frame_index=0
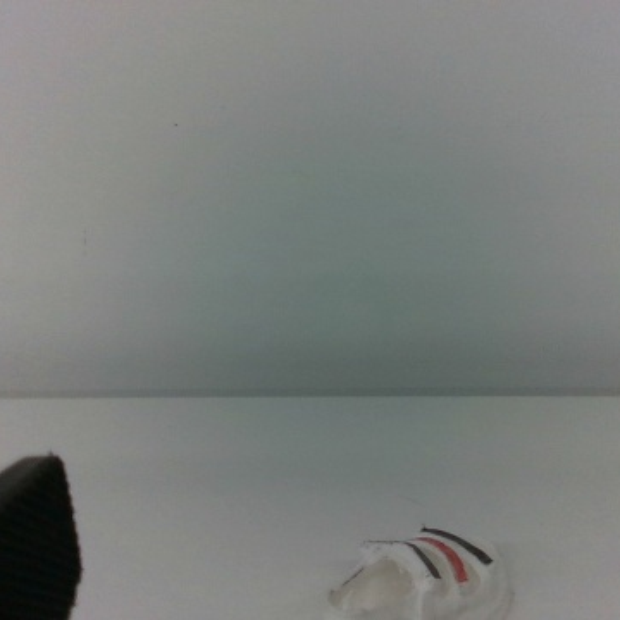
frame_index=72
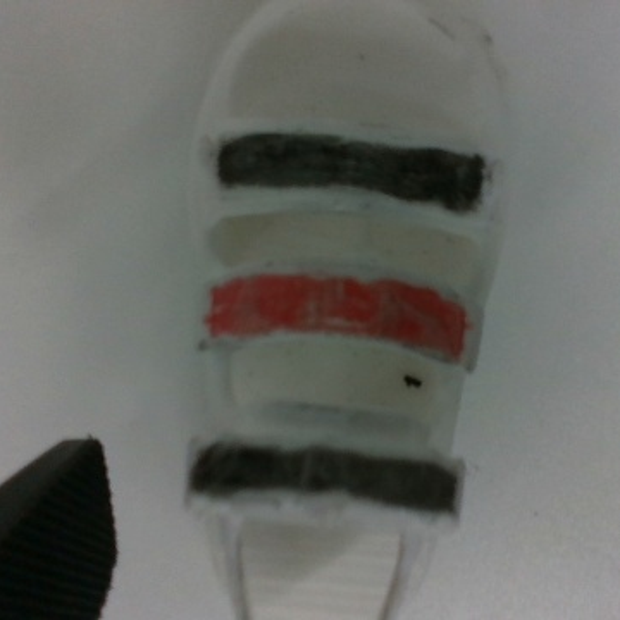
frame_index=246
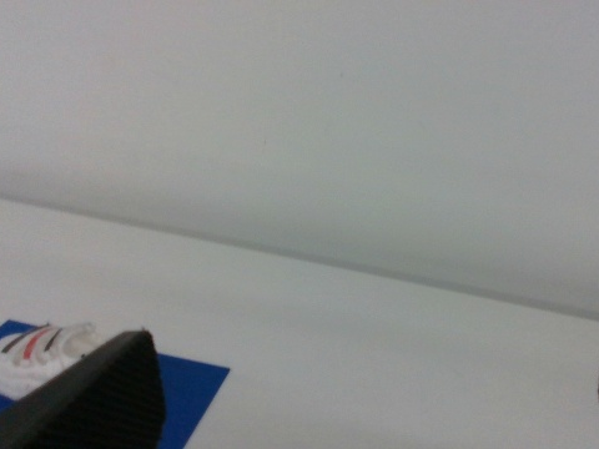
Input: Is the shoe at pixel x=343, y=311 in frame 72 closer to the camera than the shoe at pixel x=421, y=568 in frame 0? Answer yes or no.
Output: Yes.
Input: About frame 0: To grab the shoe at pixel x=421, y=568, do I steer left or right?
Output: Right.
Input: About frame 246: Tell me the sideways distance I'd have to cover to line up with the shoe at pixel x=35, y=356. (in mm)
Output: Left: 236 mm.
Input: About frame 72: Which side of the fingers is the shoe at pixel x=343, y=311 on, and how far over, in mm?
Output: Left: 7 mm.
